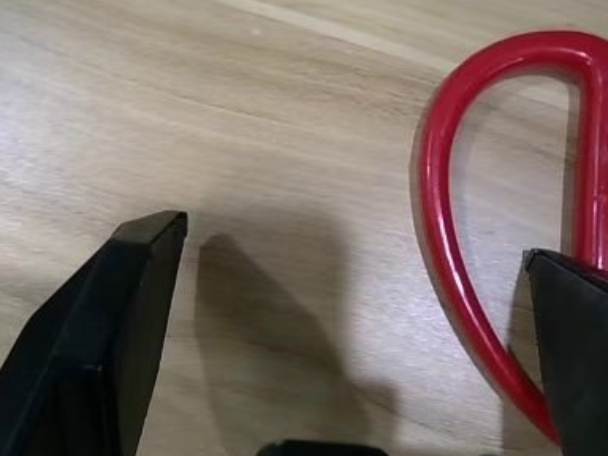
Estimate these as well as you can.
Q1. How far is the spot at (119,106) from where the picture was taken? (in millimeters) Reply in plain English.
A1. From where the picture was taken, the spot at (119,106) is about 145 millimeters away.

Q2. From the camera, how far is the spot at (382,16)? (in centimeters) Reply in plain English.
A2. The spot at (382,16) has a depth from the camera of 14.0 centimeters.

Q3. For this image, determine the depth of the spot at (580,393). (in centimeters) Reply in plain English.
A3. The distance between the lens and the spot at (580,393) is 9.7 centimeters.

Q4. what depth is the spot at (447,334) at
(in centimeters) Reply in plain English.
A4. The camera sees the spot at (447,334) at a depth of 13.1 centimeters.

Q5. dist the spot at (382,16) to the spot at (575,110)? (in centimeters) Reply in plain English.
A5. The Euclidean distance from the spot at (382,16) to the spot at (575,110) measures 4.8 centimeters.

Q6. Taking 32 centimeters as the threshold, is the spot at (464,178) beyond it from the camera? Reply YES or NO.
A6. NO

